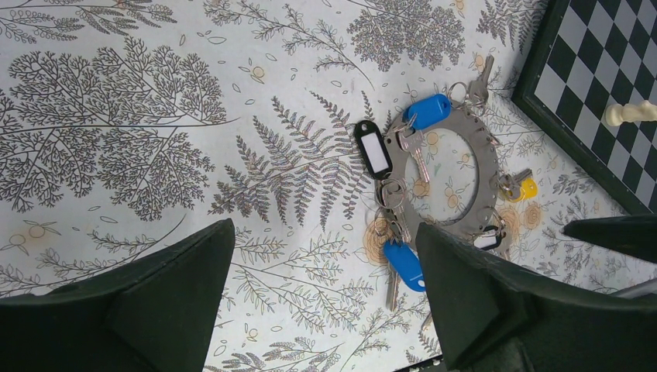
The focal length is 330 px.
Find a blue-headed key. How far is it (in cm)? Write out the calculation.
Position in the image: (431, 108)
Endpoints: (421, 100), (433, 124)
Apparent size = sqrt((433 - 421)^2 + (124 - 100)^2) = 27 px
Physical size: about 2.2 cm
Depth = focal length * physical size / apparent size = 330 * 2.2 / 27 = 26.9 cm
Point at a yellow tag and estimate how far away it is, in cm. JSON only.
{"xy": [528, 186], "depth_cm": 34.0}
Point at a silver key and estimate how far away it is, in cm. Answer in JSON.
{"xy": [409, 141], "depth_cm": 27.8}
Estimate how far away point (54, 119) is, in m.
0.181
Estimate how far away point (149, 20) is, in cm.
19.8
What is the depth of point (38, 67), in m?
0.177
